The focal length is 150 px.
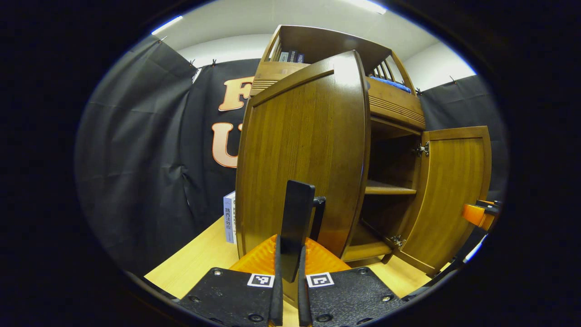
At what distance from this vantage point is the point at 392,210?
0.449m

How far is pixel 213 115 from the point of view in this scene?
862 millimetres

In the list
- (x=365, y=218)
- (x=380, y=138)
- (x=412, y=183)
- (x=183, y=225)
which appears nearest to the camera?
(x=412, y=183)

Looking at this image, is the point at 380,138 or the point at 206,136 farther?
the point at 206,136

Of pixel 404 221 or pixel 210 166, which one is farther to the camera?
pixel 210 166

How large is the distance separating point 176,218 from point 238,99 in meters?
1.026

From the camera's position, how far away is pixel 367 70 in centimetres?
61.3

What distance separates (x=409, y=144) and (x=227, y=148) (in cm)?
97.4

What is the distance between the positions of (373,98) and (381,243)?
0.590 m

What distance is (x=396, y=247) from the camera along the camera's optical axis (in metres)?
0.328

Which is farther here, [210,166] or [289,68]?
[210,166]

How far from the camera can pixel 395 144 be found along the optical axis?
0.479 m

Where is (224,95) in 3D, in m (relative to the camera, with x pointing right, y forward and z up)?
(-0.469, 0.845, 0.570)

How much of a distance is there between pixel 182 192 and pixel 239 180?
79.4cm

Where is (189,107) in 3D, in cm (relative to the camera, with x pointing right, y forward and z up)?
(-74.2, 80.3, 49.3)

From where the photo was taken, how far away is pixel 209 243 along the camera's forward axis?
1.580 feet

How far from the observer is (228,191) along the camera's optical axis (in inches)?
36.74

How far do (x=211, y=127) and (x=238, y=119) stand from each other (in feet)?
0.688

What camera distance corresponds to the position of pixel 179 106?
2.370 feet

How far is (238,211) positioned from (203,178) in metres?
0.791

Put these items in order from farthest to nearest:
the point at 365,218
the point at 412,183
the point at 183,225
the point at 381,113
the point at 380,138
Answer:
the point at 183,225
the point at 365,218
the point at 380,138
the point at 412,183
the point at 381,113

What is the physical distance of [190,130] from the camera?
833 millimetres

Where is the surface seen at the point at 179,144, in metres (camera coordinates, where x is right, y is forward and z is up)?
(-0.756, 0.781, 0.168)
